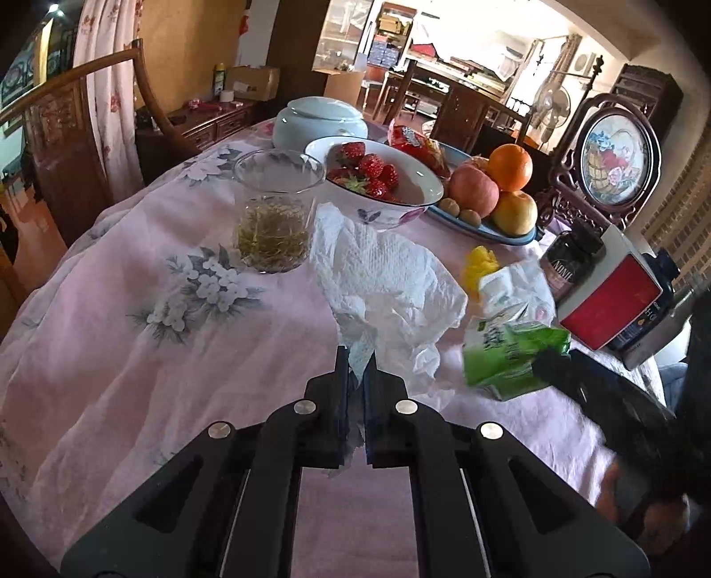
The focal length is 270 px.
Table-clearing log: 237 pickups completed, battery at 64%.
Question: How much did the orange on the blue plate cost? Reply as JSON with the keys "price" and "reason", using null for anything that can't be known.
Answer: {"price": null, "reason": "can't tell the price from a photo"}

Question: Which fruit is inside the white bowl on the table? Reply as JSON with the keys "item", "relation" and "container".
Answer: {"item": "strawberries", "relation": "in", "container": "white bowl"}

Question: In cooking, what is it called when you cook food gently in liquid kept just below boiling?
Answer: Simmering

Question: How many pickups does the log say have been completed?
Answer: The log says 237 pickups have been completed.

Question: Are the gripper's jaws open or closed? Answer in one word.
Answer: Closed

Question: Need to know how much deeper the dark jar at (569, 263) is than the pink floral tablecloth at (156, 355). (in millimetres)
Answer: 117 mm

